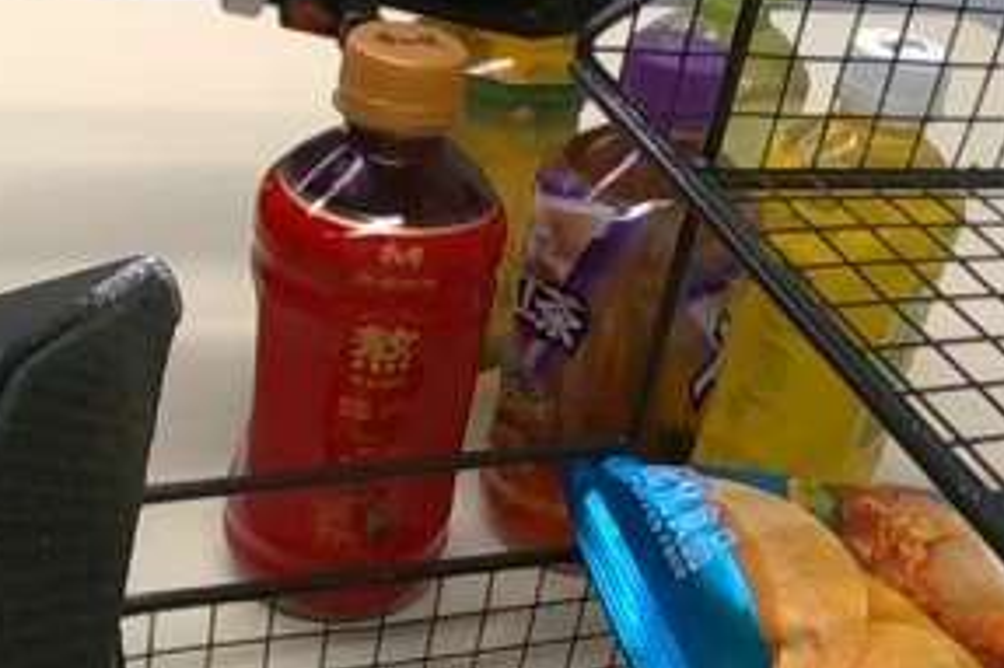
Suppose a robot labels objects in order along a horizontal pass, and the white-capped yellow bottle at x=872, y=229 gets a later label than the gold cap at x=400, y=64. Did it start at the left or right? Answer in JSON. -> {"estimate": "left"}
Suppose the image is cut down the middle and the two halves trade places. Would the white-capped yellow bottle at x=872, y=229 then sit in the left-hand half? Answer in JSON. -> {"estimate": "yes"}
